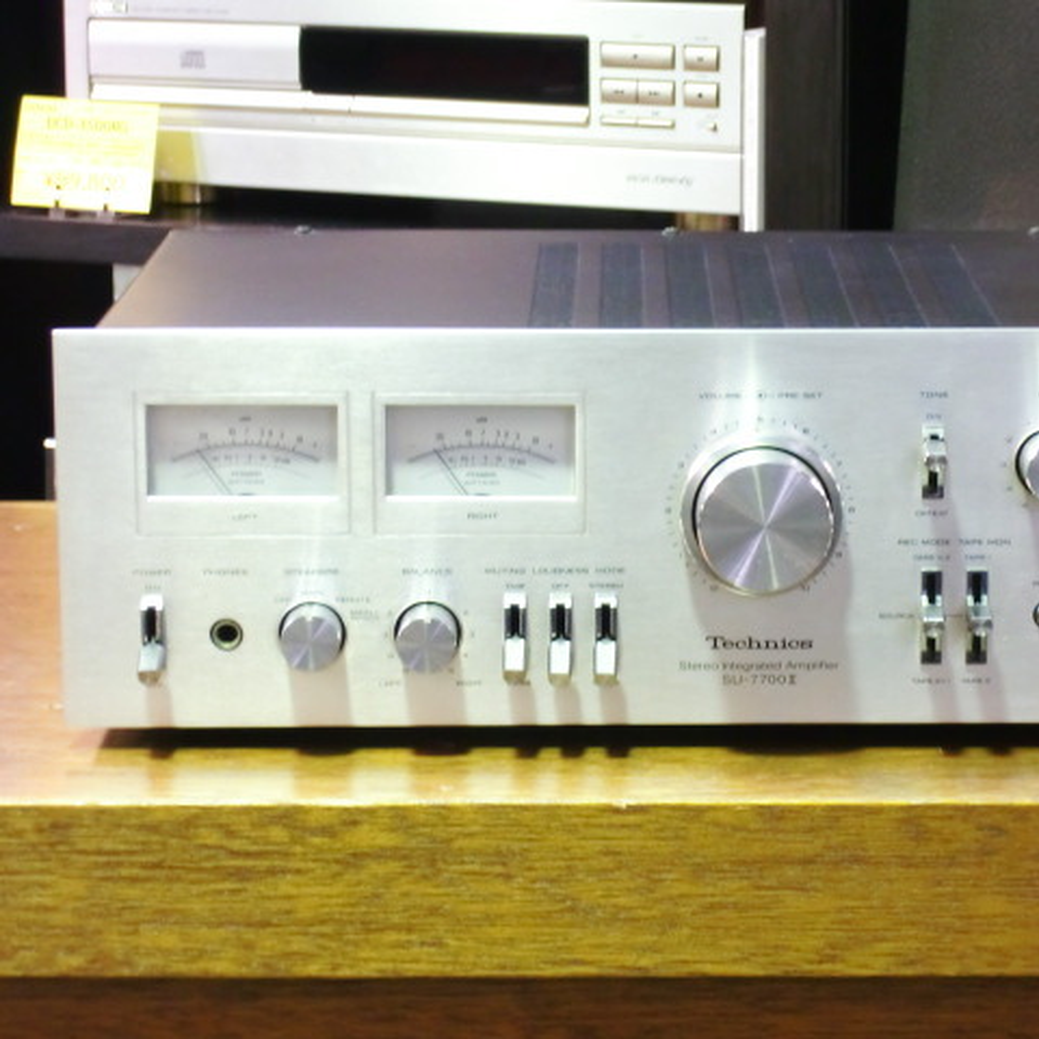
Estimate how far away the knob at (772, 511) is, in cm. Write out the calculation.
Edge pixels: (687, 520), (838, 520)
True size ≈ 5.2 cm
Size in pixels = 838 - 687 = 151 px
Focal length ≈ 4470 px
Distance = focal length × true size / size in pixels = 4470 × 5.2 / 151 = 153.9 cm
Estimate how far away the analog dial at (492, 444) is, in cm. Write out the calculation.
Edge pixels: (385, 450), (575, 450)
True size ≈ 6.6 cm
Size in pixels = 575 - 385 = 190 px
Distance = focal length × true size / size in pixels = 4470 × 6.6 / 190 = 155.3 cm
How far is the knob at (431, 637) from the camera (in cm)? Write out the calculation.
Edge pixels: (427, 601), (427, 673)
True size ≈ 2.5 cm
Size in pixels = 673 - 601 = 72 px
Distance = focal length × true size / size in pixels = 4470 × 2.5 / 72 = 155.2 cm
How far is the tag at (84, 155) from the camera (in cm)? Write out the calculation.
Edge pixels: (12, 155), (155, 155)
True size ≈ 8.2 cm
Size in pixels = 155 - 12 = 143 px
Distance = focal length × true size / size in pixels = 4470 × 8.2 / 143 = 256.3 cm
